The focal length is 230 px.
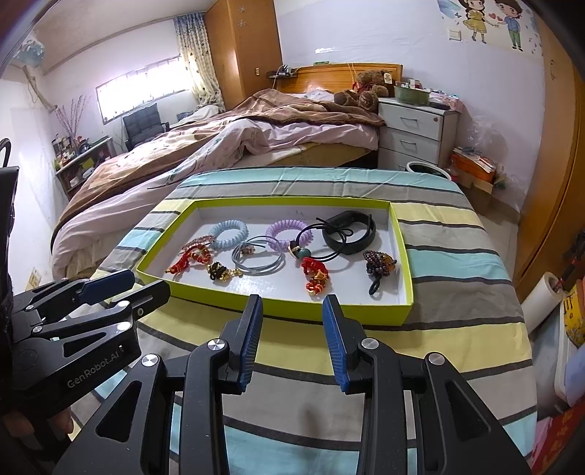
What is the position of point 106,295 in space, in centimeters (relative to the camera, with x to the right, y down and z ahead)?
(-15.1, 4.1, 13.5)

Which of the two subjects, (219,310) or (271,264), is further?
(271,264)

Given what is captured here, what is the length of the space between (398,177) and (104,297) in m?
0.446

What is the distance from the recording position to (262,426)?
0.400 ft

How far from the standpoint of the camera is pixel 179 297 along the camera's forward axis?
0.216 m

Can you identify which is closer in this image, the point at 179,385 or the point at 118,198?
the point at 179,385

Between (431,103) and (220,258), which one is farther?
(431,103)

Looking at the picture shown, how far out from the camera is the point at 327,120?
1.024m

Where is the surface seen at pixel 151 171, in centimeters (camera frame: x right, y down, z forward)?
(-55.1, -29.1, 73.5)

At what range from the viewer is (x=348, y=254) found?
0.239 m

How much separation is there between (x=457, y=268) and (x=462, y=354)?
0.104 m

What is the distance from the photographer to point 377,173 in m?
0.379

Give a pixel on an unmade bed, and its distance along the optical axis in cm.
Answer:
(227, 146), 73.1 cm

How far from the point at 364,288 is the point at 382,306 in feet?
0.172

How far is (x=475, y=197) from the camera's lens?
39.77 inches

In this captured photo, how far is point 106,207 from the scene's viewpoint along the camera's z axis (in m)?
0.545

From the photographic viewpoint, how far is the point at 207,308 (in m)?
0.208

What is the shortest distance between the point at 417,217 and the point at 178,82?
313.3 cm
